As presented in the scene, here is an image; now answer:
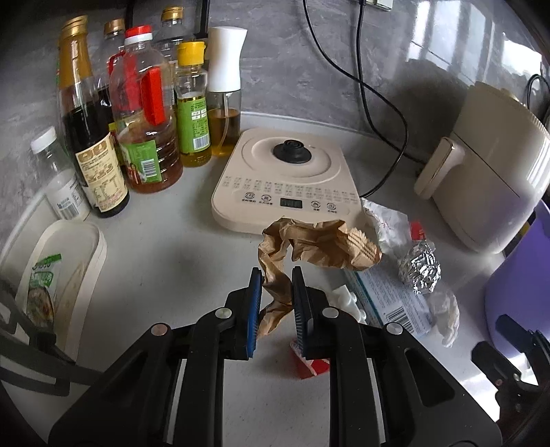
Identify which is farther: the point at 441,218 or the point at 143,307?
the point at 441,218

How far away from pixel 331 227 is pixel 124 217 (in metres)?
0.239

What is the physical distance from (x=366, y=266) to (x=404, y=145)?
0.263 m

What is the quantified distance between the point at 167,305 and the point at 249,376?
0.298 ft

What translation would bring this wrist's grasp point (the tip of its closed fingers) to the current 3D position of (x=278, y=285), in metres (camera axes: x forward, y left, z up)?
(-0.014, -0.003, -0.002)

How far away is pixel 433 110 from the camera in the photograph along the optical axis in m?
0.283

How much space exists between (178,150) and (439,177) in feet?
1.249

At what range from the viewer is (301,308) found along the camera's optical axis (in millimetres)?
83

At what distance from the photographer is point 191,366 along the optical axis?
0.048 metres

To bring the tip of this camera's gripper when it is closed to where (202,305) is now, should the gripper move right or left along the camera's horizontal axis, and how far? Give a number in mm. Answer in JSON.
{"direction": "left", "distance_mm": 60}

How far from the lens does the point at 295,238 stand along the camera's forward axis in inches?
4.88

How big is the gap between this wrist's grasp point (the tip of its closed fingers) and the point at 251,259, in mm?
74

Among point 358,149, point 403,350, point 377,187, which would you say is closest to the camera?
point 403,350

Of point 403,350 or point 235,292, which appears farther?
point 235,292

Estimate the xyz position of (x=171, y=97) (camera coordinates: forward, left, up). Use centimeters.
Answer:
(20.5, 12.6, 15.2)

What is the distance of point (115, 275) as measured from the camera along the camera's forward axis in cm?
16.3

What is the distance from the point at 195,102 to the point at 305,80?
0.607 feet

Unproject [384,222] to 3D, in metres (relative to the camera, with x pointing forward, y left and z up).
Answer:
(0.222, -0.128, -0.002)

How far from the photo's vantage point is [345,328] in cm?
6.7

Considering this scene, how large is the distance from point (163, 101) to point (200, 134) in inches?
3.28

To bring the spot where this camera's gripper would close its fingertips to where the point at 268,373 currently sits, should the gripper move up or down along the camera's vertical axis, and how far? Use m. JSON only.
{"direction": "down", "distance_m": 0.082}

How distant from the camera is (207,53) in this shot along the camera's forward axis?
21.2cm

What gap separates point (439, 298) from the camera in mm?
155

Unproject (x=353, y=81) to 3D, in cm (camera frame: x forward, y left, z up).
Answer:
(28.2, -13.4, 23.5)

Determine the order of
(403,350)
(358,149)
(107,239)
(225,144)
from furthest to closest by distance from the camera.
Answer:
1. (358,149)
2. (225,144)
3. (107,239)
4. (403,350)

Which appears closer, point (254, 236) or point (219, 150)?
point (254, 236)

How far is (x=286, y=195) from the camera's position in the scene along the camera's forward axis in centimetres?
22.9
